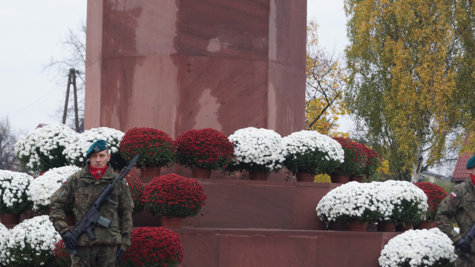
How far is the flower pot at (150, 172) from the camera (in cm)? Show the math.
Opposite edges: (140, 172), (160, 172)
Physical size ≈ 25.7 cm
Size in pixels = 160 − 140 = 20 px
Focal length ≈ 680 px
Distance from the camera = focal length × physical size / size in pixels = 680 × 25.7 / 20 = 873.8 cm
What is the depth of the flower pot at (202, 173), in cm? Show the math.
Opposite edges: (191, 171), (211, 172)
Physical size ≈ 27.3 cm
Size in pixels = √((211 − 191)² + (172 − 171)²) = 20 px
Distance from the camera = focal length × physical size / size in pixels = 680 × 27.3 / 20 = 928.2 cm
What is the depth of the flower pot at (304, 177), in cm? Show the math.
Opposite edges: (295, 176), (314, 177)
Physical size ≈ 27.3 cm
Size in pixels = √((314 − 295)² + (177 − 176)²) = 19 px
Distance from the camera = focal length × physical size / size in pixels = 680 × 27.3 / 19 = 977.1 cm
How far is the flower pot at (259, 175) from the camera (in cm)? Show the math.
Opposite edges: (248, 175), (267, 176)
Physical size ≈ 26.8 cm
Size in pixels = √((267 − 248)² + (176 − 175)²) = 19 px
Distance from the camera = focal length × physical size / size in pixels = 680 × 26.8 / 19 = 959.2 cm
